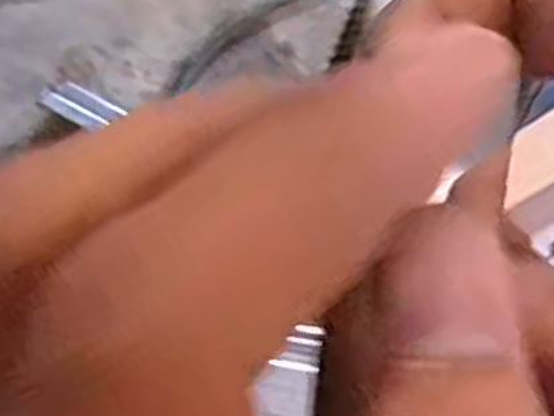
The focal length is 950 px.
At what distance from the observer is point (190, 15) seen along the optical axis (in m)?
1.128

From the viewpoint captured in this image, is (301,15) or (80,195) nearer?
(80,195)

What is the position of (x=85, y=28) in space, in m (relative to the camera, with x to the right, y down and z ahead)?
(-0.227, -0.212, 1.116)

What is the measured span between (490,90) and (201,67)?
1017 mm

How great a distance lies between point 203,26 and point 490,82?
105.8 cm

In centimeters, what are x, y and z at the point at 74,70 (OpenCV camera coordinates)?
(-23.6, -16.0, 110.1)

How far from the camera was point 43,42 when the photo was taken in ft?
3.629

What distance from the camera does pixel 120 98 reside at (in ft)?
3.592

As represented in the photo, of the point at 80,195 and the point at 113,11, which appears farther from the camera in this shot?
the point at 113,11

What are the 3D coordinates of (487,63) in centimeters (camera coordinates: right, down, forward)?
(2.1, -1.5, 9.6)

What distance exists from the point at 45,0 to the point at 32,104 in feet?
0.422

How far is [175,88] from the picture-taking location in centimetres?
108.9

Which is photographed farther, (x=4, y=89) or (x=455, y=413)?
(x=4, y=89)

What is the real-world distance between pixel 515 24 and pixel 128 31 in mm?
1008

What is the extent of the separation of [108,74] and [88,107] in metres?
0.059

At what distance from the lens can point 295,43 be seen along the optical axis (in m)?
1.117

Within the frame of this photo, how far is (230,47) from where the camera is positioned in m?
1.108

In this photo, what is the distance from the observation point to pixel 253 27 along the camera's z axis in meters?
1.122

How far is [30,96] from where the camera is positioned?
1.088 meters

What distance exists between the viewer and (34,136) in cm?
105.3

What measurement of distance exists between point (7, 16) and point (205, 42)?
0.780 feet
